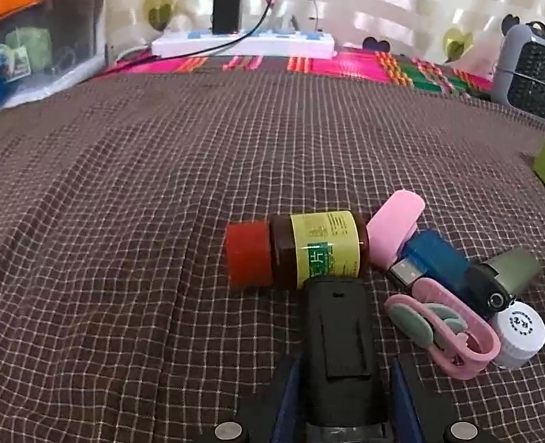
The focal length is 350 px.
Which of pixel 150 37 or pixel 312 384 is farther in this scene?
pixel 150 37

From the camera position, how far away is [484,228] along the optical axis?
0.590ft

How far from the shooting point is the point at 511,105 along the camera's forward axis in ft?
1.145

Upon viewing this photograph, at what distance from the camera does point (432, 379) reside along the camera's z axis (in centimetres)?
11.3

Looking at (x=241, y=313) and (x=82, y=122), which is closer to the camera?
(x=241, y=313)

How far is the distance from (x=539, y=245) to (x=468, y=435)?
0.168 metres

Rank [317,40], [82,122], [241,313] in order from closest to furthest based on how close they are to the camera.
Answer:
[241,313] → [82,122] → [317,40]

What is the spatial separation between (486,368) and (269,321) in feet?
0.303

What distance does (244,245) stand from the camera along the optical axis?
0.426ft

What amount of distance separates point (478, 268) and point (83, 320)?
0.546 ft

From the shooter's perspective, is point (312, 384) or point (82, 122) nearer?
point (312, 384)

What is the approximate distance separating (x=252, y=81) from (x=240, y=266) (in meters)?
0.263

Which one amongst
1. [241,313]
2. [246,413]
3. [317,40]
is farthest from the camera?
[317,40]

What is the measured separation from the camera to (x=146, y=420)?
0.328 ft

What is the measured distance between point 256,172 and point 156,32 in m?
0.458

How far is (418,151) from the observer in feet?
0.809

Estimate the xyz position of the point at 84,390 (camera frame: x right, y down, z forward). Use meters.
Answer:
(-0.074, 0.058, 0.106)

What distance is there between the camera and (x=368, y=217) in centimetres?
18.0

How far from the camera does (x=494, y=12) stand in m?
0.404

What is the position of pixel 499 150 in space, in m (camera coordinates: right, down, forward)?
(0.203, -0.074, 0.270)

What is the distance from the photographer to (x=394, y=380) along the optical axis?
9.4 centimetres

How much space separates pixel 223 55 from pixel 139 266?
14.52 inches

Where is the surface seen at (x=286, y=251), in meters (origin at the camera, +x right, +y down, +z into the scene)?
(0.005, 0.011, 0.128)
